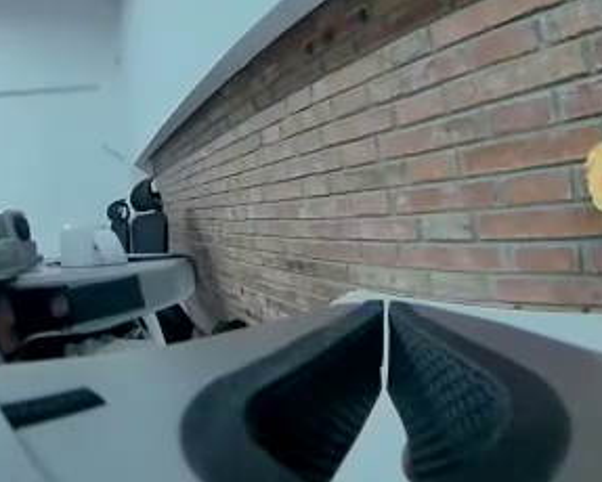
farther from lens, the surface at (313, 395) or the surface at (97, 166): The surface at (97, 166)
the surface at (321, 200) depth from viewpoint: 85.1 centimeters
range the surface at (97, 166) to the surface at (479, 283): 301.3 centimeters
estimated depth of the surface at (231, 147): 124.5 centimeters
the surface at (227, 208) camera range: 142.7 centimeters
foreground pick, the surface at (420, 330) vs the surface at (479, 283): The surface at (420, 330)
